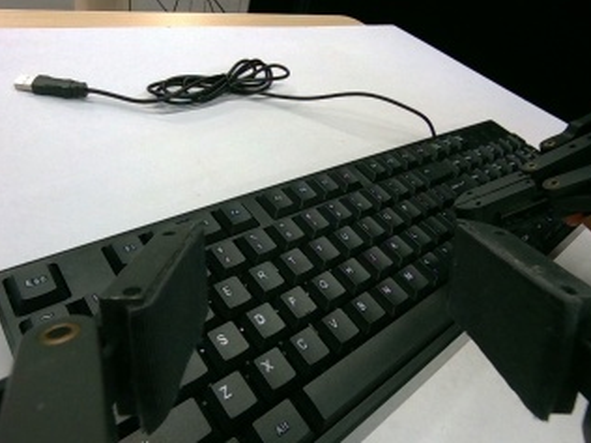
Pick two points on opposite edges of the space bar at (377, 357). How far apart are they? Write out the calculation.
True size ≈ 1.6 cm
Edges: (367, 343), (390, 374)
Size in the image = √((390 - 367)² + (374 - 343)²) = 39 px
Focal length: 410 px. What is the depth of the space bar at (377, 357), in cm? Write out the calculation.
Depth = focal length · true size / size in the image = 410 · 1.6 / 39 = 16.8 cm
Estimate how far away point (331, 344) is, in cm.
17.8
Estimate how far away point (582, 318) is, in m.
0.07
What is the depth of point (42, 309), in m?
0.15
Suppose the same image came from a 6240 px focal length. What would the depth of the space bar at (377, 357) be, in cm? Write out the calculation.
Depth = focal length · true size / size in the image = 6240 · 1.6 / 39 = 256.0 cm
